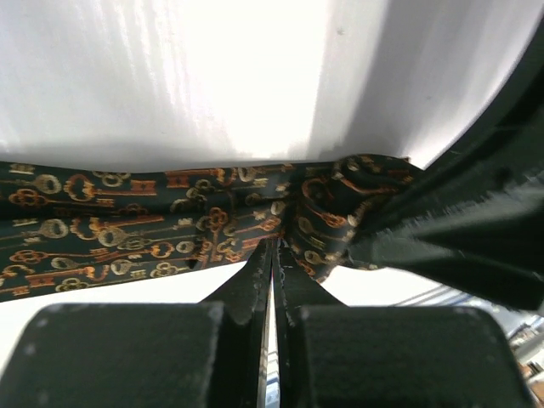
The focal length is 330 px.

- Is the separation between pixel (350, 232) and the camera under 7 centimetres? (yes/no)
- no
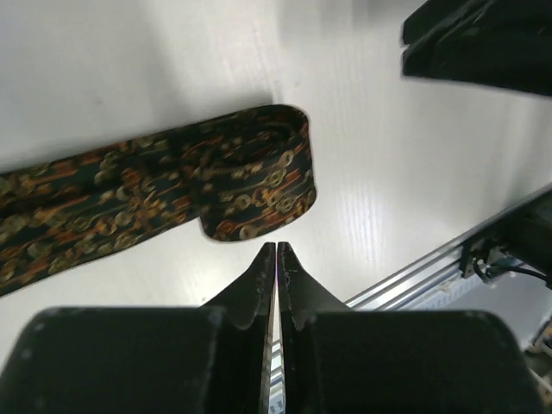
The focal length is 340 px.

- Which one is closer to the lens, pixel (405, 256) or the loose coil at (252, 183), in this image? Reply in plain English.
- The nearer one is the loose coil at (252, 183).
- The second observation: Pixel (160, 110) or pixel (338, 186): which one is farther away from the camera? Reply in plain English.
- Pixel (338, 186), it's more distant.
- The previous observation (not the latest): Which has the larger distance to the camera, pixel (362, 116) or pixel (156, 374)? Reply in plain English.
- Pixel (362, 116) is deeper.
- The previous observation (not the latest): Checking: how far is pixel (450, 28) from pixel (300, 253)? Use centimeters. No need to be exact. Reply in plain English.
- roughly 12 centimetres
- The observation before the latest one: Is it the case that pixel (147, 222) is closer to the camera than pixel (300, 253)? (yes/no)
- yes
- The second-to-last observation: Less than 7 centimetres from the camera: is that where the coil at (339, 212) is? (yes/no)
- no
